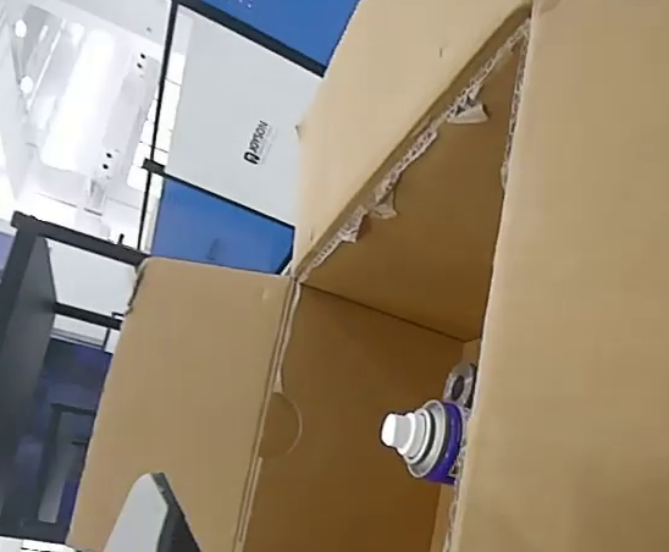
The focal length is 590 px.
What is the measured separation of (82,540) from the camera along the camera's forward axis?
447 millimetres

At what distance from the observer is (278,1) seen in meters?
2.922

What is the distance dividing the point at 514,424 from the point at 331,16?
3.008 m

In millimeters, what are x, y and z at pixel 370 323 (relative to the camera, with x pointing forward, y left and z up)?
(527, -26, -48)

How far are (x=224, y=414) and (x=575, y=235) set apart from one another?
0.379 m

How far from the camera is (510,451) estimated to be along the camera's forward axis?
0.485ft

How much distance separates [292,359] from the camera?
50.0 cm

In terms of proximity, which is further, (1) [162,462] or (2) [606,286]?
(1) [162,462]

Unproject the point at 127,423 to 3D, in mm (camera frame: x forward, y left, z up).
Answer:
(487, 160, -120)

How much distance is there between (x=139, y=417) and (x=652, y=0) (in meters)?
0.443

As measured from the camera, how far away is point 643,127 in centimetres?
16.2

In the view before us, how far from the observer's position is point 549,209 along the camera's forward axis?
16.8cm

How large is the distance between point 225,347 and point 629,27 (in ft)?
1.313

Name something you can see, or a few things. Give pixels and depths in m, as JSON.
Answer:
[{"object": "spray can", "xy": [416, 439], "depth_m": 0.300}]

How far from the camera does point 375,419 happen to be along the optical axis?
499 mm

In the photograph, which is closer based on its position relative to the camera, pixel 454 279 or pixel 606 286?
pixel 606 286

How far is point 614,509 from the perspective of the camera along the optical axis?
0.424 ft
